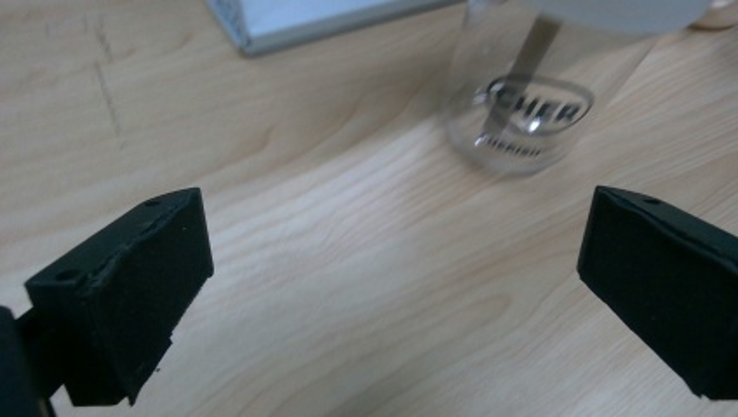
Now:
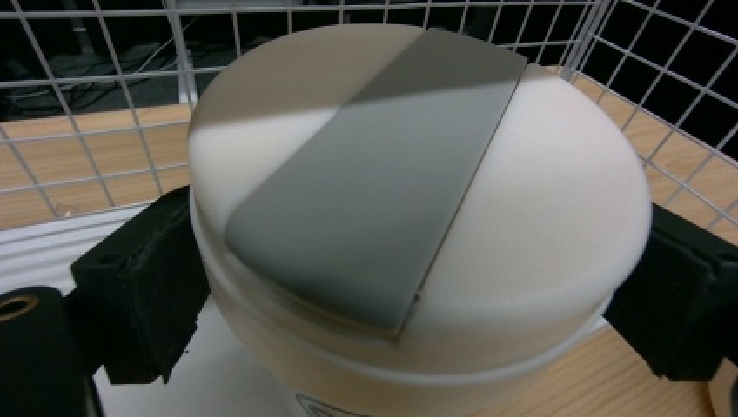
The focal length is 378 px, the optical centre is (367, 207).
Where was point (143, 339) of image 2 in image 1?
on the gripper
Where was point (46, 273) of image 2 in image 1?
out of view
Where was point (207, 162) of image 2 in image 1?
out of view
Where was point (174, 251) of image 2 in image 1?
on the gripper
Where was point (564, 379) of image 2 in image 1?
out of view
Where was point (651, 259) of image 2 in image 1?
out of view
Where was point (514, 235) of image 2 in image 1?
out of view
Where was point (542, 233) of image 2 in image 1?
out of view
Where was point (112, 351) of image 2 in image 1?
on the gripper
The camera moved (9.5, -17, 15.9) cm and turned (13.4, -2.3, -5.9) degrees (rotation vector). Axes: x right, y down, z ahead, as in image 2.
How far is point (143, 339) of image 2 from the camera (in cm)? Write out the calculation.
Same point in image 1: it moves with the camera, so can't triangulate
Depth ≈ 6.3 cm
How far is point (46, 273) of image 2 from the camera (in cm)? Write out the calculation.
Same point in image 1: out of view, so can't triangulate
Depth ≈ 16.9 cm
